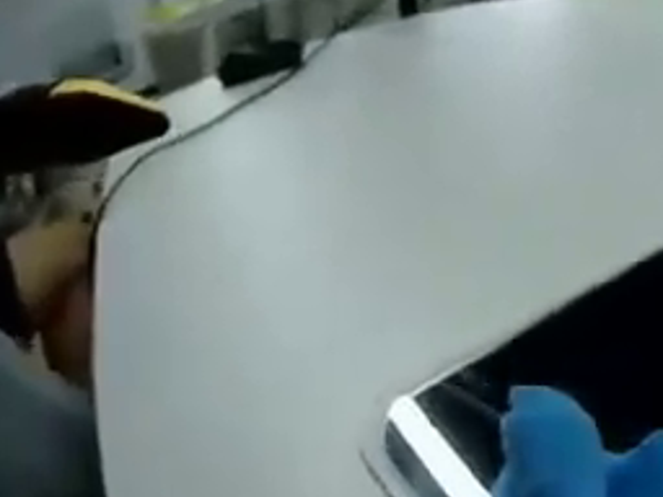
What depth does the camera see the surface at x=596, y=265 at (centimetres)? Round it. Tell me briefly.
Looking through the camera, the surface at x=596, y=265 is about 20 centimeters away.

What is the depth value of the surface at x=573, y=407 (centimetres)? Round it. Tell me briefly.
The z-distance from the camera to the surface at x=573, y=407 is 12 centimeters.

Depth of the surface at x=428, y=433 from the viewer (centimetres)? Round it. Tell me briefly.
The distance between the lens and the surface at x=428, y=433 is 16 centimeters.

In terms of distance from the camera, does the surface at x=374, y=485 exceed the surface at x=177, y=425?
no

